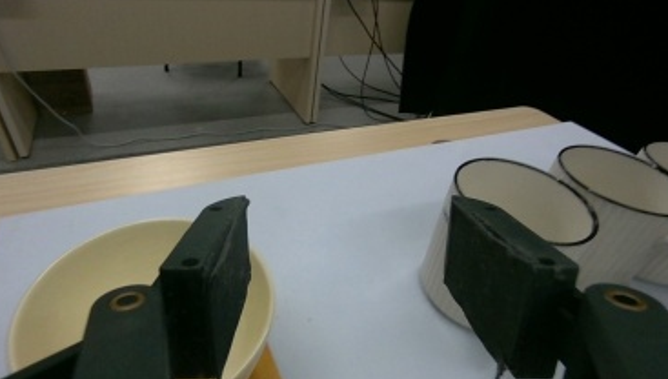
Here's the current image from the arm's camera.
Taking 90 cm as the threshold, is the spot at pixel (301, 84) beyond it from the camera?
[A] No
[B] Yes
Answer: B
I want to know how far the spot at pixel (548, 130) is from the bowl at (86, 286).
[A] 128.5 cm
[B] 59.5 cm
Answer: B
Which one is more distant from the lens: the bowl at (86, 286) or the spot at pixel (268, 194)?
[A] the bowl at (86, 286)
[B] the spot at pixel (268, 194)
Answer: B
